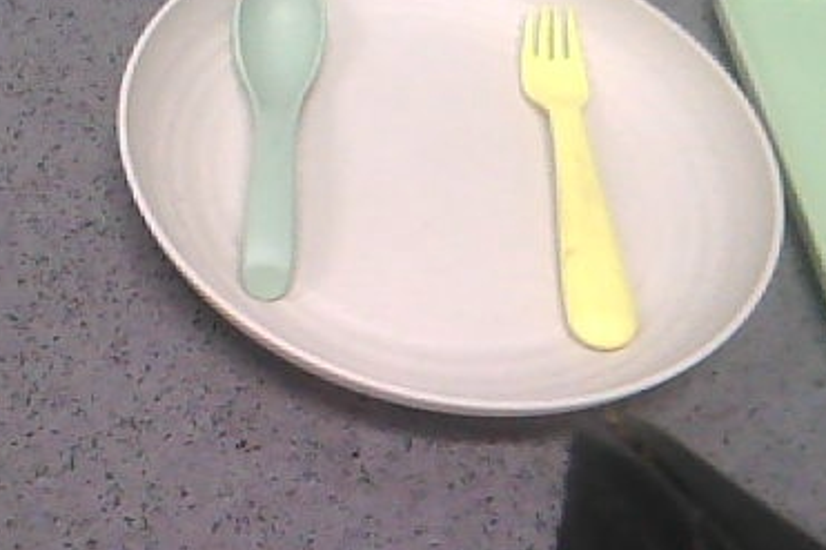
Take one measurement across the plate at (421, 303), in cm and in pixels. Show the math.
Real size ≈ 22.0 cm
Edges: (121, 88), (775, 252)
Size in pixels = sqrt((775 - 121)^2 + (252 - 88)^2) = 674 px
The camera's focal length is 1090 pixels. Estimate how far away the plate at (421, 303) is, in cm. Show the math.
Depth = focal length * real size / size in pixels = 1090 * 22.0 / 674 = 35.6 cm
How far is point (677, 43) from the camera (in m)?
0.416
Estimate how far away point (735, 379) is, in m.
0.355
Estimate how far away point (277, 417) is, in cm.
32.8
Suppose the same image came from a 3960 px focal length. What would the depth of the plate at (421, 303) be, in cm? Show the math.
Depth = focal length * real size / size in pixels = 3960 * 22.0 / 674 = 129.3 cm
